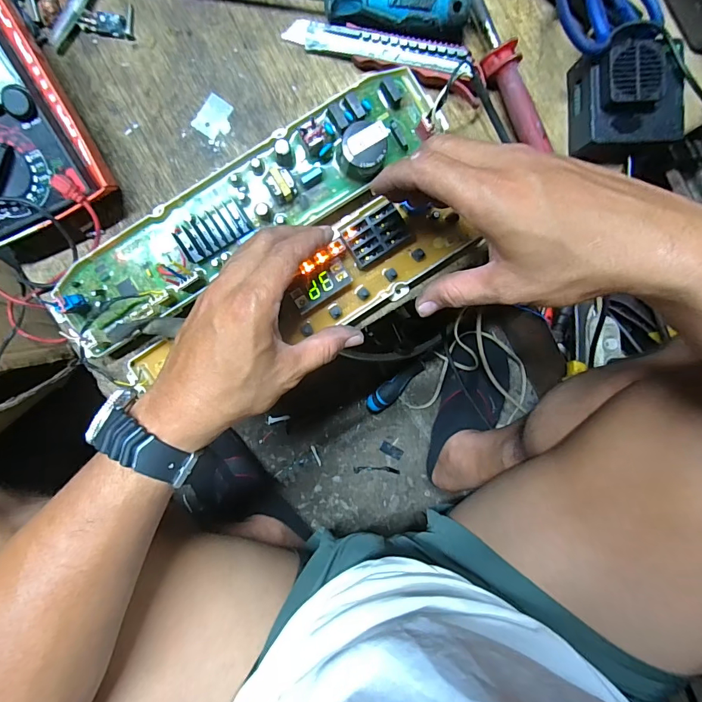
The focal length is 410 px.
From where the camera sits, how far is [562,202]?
0.202 meters

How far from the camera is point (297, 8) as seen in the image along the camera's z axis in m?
0.326

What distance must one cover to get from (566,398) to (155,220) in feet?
1.280

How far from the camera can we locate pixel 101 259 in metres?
0.315

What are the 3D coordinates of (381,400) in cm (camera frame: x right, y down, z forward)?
(4.6, 7.7, 65.1)

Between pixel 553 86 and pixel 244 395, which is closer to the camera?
pixel 244 395

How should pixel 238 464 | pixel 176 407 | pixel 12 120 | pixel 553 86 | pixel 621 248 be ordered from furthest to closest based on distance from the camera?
pixel 238 464 → pixel 553 86 → pixel 12 120 → pixel 176 407 → pixel 621 248

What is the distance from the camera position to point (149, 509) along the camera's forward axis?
0.239 m

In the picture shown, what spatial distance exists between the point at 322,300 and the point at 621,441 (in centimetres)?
24.6

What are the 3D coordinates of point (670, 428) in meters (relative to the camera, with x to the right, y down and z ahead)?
(0.212, 0.051, 0.287)

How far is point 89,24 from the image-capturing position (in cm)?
30.7

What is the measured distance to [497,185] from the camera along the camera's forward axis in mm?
210

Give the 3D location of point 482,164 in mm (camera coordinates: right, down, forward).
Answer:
(71, -101, 221)

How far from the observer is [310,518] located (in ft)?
2.275

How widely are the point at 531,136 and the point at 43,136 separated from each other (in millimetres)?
369

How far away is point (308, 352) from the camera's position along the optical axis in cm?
27.5

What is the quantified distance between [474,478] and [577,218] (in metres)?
0.438

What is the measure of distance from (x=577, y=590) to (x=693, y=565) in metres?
0.080

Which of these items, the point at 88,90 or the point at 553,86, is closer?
the point at 88,90

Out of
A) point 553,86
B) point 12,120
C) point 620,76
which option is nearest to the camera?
point 12,120

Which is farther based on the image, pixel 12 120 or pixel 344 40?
pixel 344 40

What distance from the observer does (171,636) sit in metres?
0.318

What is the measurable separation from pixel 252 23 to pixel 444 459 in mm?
561
